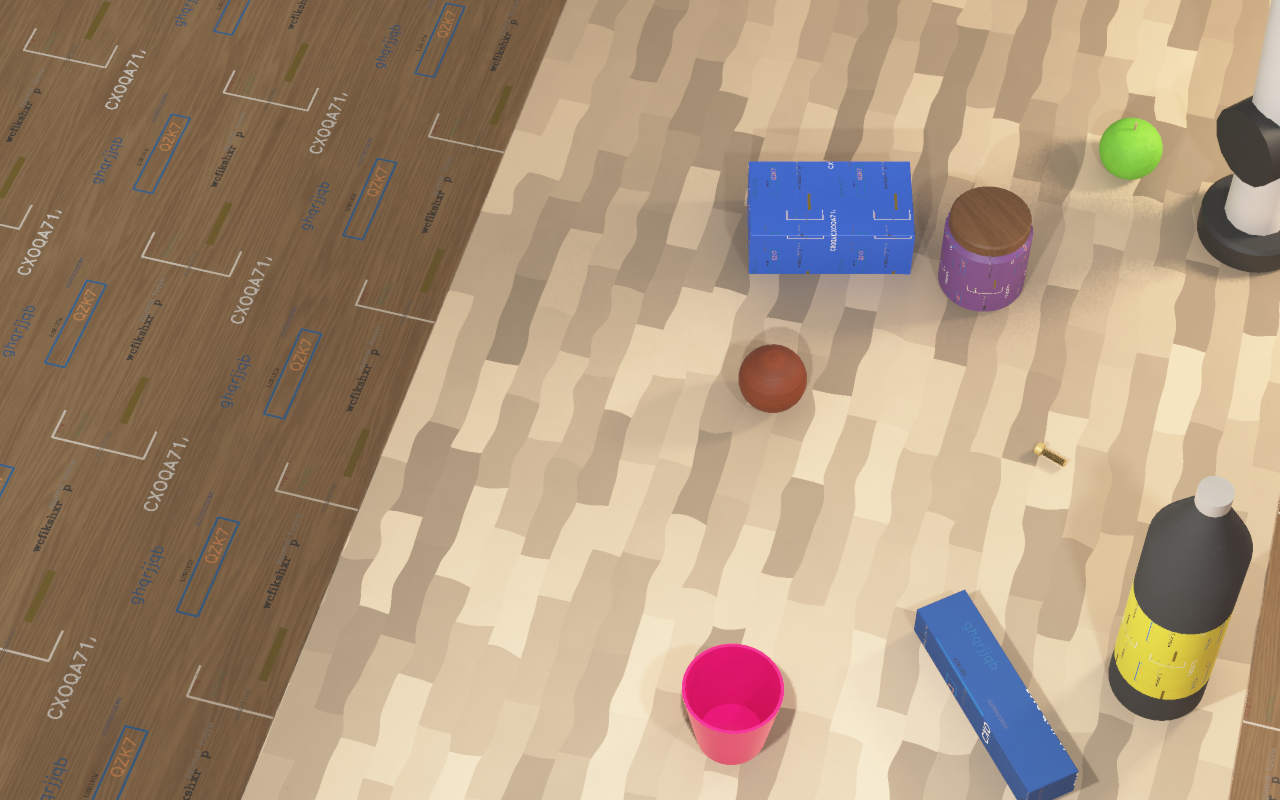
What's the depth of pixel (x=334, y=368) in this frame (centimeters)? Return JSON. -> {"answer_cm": 340}
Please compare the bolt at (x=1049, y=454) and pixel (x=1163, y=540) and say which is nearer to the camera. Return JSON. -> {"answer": "pixel (x=1163, y=540)"}
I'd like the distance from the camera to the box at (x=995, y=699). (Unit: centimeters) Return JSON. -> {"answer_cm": 232}
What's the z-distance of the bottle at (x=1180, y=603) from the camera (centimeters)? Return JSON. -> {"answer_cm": 218}
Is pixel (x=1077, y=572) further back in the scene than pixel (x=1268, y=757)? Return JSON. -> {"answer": false}
